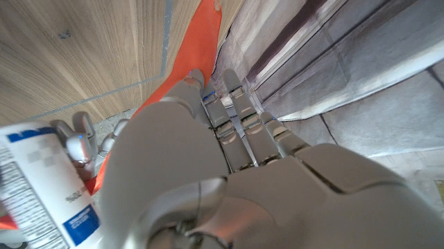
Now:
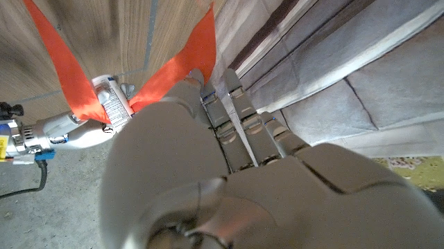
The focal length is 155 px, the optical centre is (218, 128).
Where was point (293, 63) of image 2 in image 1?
[340, 56]
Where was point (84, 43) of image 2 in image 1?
[97, 51]
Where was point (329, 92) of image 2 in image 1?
[400, 89]
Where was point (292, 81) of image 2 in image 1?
[338, 79]
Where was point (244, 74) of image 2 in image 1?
[271, 74]
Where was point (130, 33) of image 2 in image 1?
[145, 37]
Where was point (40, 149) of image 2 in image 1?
moved
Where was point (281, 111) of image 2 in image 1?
[321, 116]
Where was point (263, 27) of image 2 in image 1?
[296, 15]
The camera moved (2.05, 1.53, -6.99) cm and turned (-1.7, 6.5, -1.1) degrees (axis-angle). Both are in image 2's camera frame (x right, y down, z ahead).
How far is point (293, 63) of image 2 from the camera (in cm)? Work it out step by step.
Same point in image 1: (340, 56)
Lens distortion: small, but non-square pixels can throw off triangulation
Estimated depth ≈ 43.1 cm
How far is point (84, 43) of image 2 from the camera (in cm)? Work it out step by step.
Same point in image 1: (97, 51)
Lens distortion: small, but non-square pixels can throw off triangulation
Estimated depth ≈ 39.5 cm
